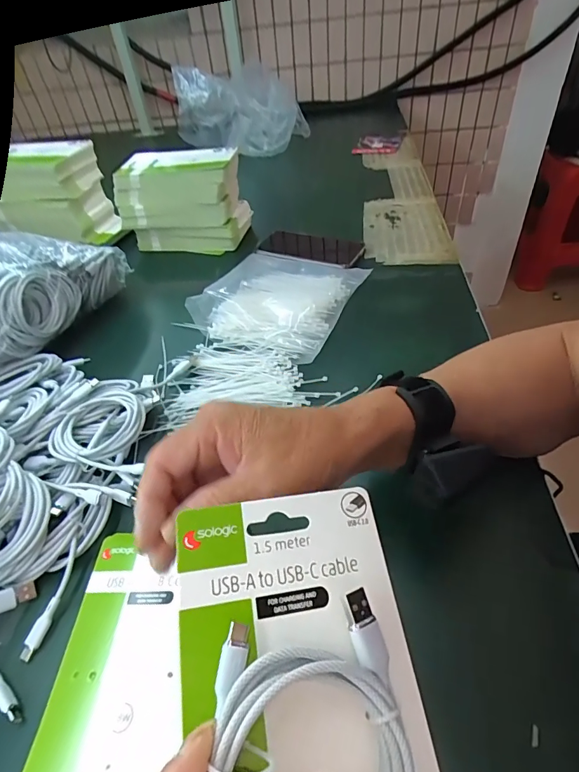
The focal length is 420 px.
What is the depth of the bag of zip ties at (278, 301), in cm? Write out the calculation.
Edges: (186, 308), (370, 269)
Real size ≈ 24.8 cm
Size in the image = √((370 − 186)² + (308 − 269)²) = 188 px
Distance = focal length × real size ÷ size in the image = 420 × 24.8 ÷ 188 = 55.4 cm
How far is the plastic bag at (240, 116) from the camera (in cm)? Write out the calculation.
Edges: (177, 122), (307, 122)
Real size ≈ 29.3 cm
Size in the image = 307 − 177 = 130 px
Distance = focal length × real size ÷ size in the image = 420 × 29.3 ÷ 130 = 94.7 cm
